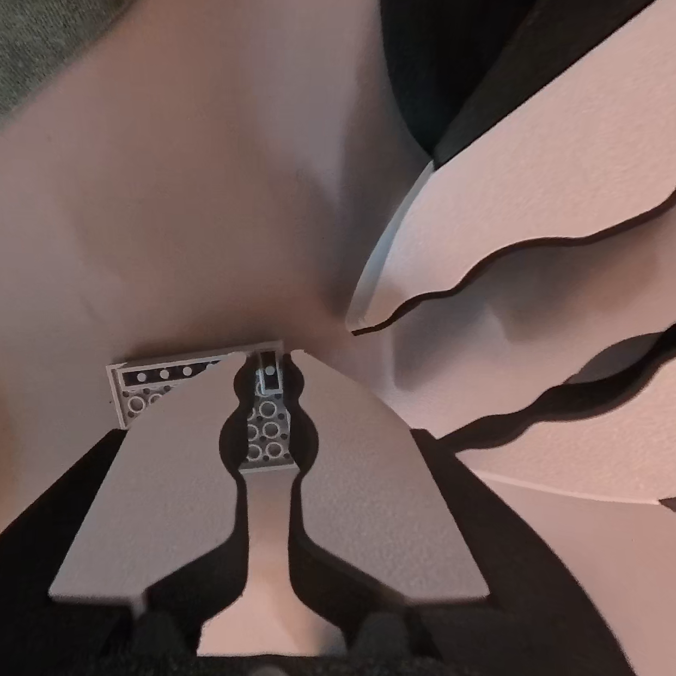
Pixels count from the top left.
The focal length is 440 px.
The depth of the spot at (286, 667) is five centimetres.
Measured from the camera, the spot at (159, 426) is nine centimetres away.
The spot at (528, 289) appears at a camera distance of sixteen centimetres.
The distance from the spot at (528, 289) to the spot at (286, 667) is fourteen centimetres.
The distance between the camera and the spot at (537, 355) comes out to seventeen centimetres.
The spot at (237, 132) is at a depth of fourteen centimetres.
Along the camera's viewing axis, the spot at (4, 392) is fifteen centimetres out.
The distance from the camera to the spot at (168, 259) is fifteen centimetres.
